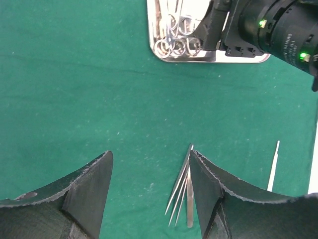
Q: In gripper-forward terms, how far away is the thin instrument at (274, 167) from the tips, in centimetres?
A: 12.1
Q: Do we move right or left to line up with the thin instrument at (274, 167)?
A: right
